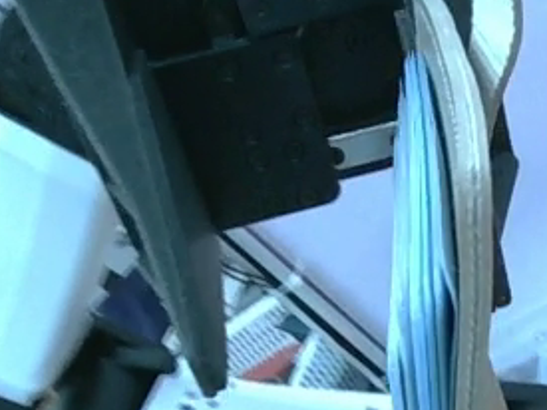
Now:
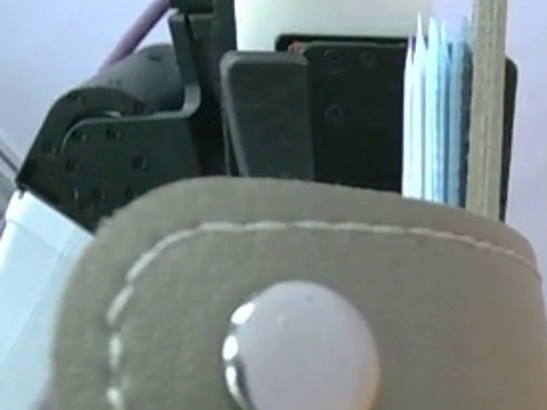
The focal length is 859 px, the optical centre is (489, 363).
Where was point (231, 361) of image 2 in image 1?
moved
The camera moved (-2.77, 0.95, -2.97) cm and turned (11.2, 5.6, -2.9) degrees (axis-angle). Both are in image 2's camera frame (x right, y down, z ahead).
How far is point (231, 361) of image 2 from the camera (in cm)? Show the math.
Match in image 1: it moved, so can't triangulate
Depth by eye ≈ 5.9 cm
